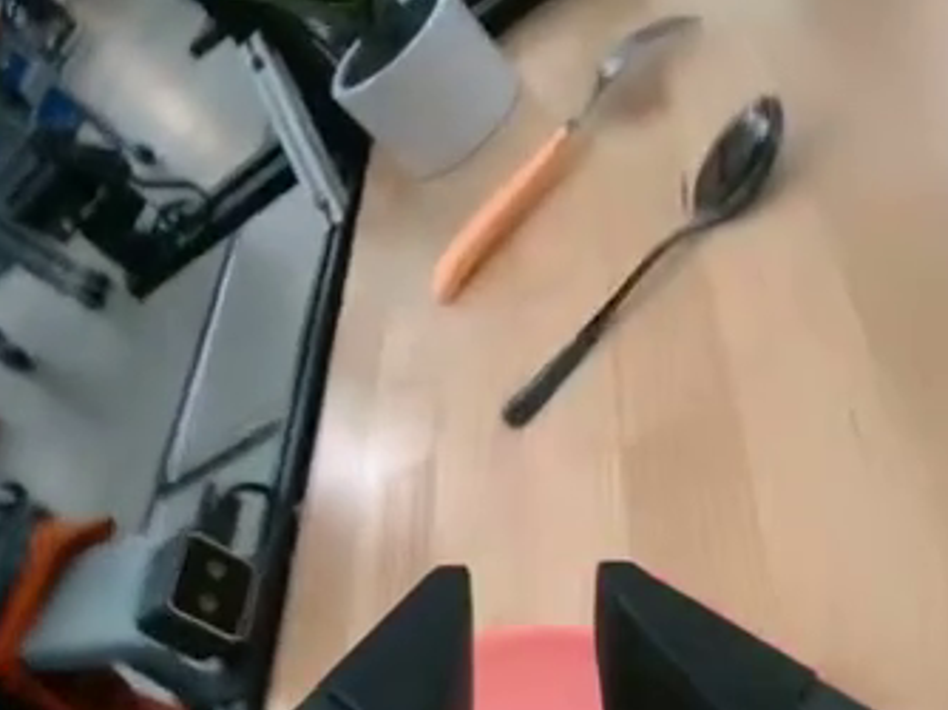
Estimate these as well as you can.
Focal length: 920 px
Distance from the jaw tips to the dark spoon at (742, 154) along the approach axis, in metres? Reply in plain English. 0.302 m ahead.
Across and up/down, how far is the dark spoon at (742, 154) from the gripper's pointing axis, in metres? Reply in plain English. Go 0.105 m to the right and 0.038 m up.
